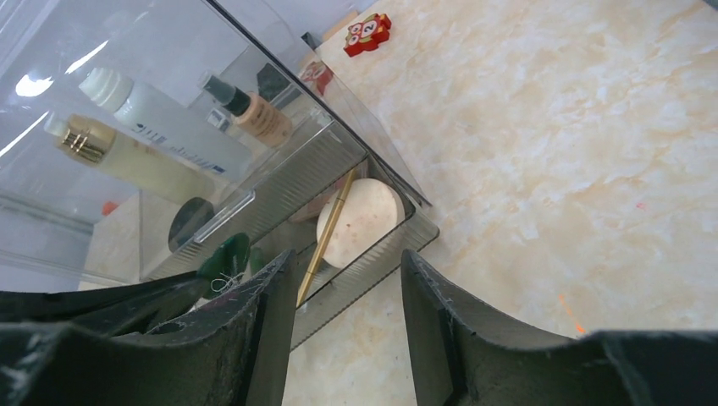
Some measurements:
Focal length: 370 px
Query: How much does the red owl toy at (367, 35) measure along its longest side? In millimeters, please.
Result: About 74 mm, I think.
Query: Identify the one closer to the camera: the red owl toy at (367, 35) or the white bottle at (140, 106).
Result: The closer one is the white bottle.
